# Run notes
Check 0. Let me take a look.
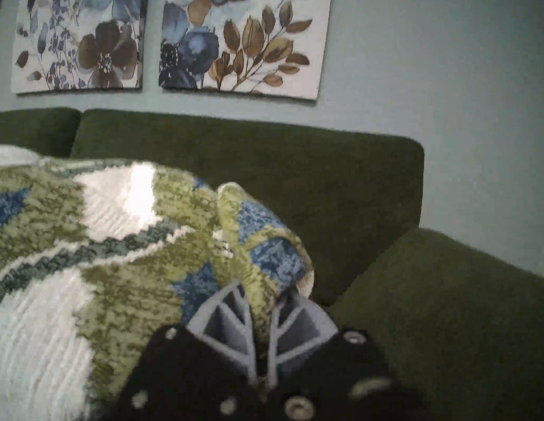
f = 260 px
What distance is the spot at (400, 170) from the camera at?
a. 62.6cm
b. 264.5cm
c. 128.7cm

a.

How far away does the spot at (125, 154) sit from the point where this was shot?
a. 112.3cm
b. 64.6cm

b.

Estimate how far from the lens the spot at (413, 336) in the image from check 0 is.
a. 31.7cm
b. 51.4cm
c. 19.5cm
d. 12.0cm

a.

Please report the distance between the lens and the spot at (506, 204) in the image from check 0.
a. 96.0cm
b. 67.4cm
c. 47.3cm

a.

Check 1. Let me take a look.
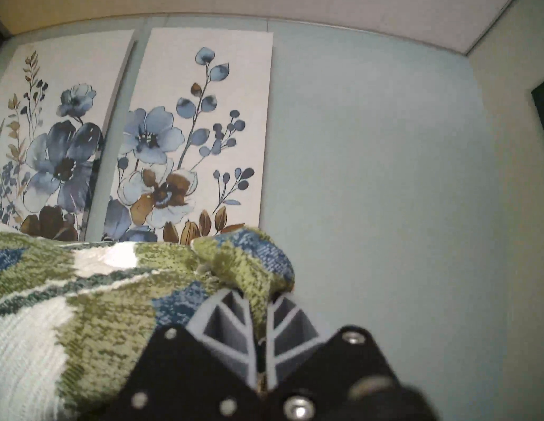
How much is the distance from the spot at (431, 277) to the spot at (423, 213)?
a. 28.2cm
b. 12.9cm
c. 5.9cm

a.

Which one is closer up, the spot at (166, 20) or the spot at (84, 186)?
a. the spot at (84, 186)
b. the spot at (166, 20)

a.

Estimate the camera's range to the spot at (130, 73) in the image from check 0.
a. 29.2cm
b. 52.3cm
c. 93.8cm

c.

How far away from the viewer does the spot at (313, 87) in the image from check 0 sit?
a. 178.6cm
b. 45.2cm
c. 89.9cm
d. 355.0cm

c.

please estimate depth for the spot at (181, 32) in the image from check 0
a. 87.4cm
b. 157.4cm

a.

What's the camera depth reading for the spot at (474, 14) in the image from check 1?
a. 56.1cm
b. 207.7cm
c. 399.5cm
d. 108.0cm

d.

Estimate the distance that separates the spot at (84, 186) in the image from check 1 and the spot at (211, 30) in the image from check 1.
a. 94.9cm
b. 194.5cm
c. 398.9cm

a.

